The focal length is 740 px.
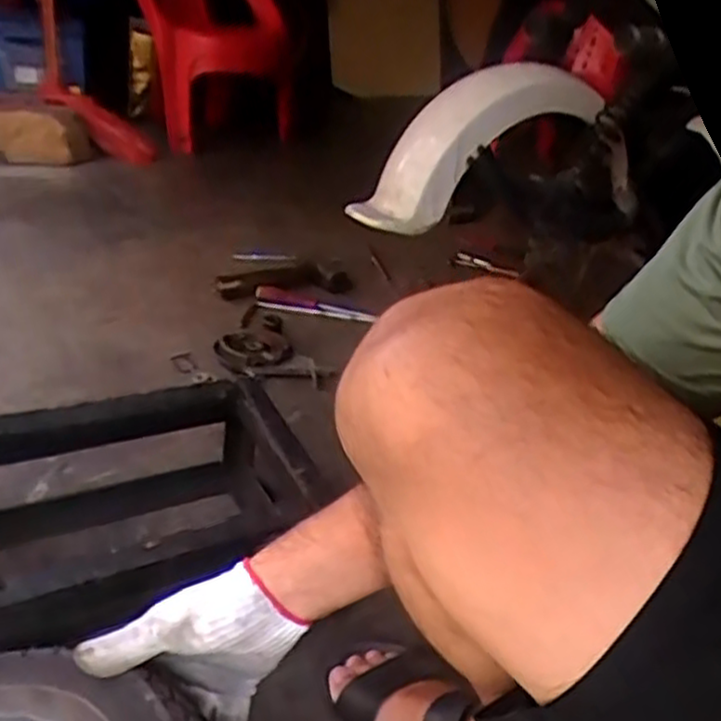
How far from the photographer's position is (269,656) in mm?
506

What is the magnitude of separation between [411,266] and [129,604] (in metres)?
1.25

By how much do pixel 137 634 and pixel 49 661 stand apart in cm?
7.7

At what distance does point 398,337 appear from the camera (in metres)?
0.30

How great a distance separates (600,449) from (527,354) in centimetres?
4.6

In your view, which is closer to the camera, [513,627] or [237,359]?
[513,627]

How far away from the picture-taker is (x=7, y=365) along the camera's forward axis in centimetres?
112.5

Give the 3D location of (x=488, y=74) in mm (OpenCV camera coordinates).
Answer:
(176, -393, 1022)

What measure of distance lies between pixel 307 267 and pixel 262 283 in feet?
0.56

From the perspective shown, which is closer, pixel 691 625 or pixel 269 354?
pixel 691 625

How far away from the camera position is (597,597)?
0.29m

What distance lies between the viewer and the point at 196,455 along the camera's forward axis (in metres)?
1.04

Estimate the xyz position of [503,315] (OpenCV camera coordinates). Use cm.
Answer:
(5.7, -1.8, 29.6)

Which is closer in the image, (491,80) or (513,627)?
(513,627)

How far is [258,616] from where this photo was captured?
0.49 metres

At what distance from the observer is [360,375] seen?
1.014 ft

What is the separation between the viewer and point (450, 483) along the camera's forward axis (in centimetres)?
28.5

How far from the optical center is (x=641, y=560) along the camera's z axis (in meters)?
0.29

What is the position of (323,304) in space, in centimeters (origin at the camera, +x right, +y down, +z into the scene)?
(-7.3, -11.2, 148.4)

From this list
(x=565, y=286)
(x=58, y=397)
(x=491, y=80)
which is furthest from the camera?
(x=565, y=286)

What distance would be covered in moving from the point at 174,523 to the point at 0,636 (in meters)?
0.34

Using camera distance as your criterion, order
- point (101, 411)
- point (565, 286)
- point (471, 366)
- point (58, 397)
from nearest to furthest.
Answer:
1. point (471, 366)
2. point (101, 411)
3. point (58, 397)
4. point (565, 286)

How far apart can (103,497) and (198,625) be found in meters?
0.44
